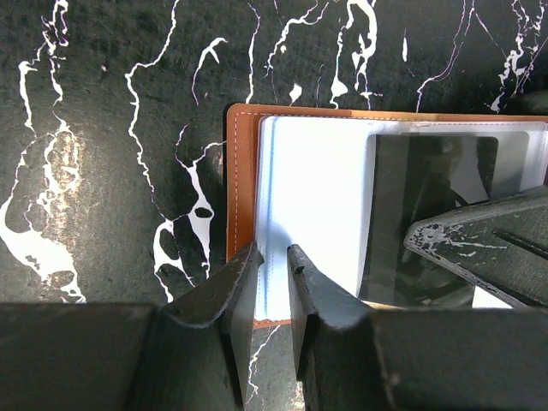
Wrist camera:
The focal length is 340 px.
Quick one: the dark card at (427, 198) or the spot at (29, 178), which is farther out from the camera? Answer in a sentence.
I think the dark card at (427, 198).
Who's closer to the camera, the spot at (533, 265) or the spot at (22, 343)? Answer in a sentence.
That's the spot at (22, 343).
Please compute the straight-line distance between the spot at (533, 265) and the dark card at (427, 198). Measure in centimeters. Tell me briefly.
About 4.8 cm apart.
